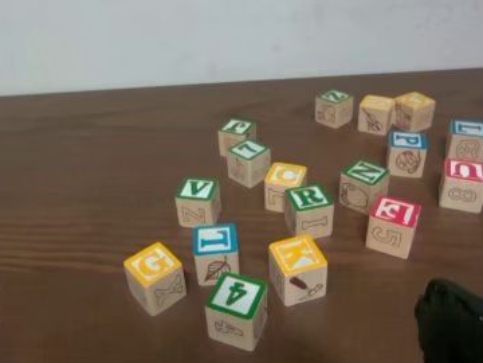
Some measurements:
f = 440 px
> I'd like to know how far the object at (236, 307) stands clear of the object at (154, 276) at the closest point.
2.7 cm
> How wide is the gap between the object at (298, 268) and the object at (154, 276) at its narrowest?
5.7 cm
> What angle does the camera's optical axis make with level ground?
36 deg
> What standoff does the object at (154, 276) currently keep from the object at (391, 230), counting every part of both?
13.6 cm
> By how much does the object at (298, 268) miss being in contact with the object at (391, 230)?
4.9 cm
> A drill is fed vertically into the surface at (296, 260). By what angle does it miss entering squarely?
2 deg
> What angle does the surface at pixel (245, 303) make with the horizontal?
1 deg
